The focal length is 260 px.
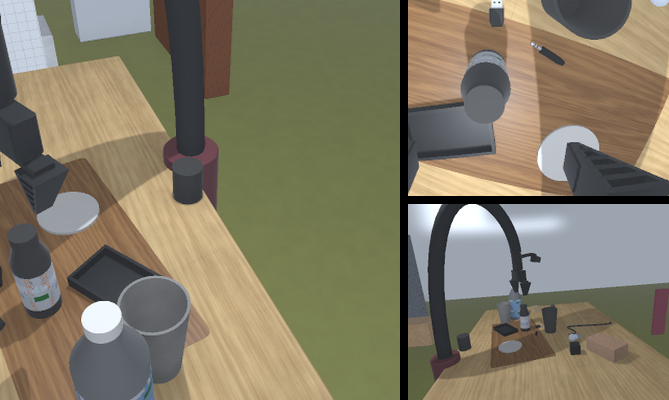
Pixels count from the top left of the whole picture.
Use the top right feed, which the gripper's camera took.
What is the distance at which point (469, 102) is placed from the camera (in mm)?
184

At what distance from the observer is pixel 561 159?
353 millimetres

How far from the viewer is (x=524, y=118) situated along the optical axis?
1.075ft

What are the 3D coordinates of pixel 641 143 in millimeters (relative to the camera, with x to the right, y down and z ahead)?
(157, 68, 374)

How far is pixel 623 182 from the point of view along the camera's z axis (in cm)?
10.7

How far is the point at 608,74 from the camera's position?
0.327 meters

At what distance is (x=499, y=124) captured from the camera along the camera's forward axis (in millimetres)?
325

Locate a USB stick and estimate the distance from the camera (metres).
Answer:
(496, 12), 0.269 metres

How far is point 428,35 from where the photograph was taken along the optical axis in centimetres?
27.3

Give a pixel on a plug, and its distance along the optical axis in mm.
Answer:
(549,54), 296 mm

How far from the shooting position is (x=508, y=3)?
0.279m

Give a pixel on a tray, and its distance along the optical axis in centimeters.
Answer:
(446, 133), 31.4 centimeters

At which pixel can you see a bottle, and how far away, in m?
(484, 91), 0.184 m
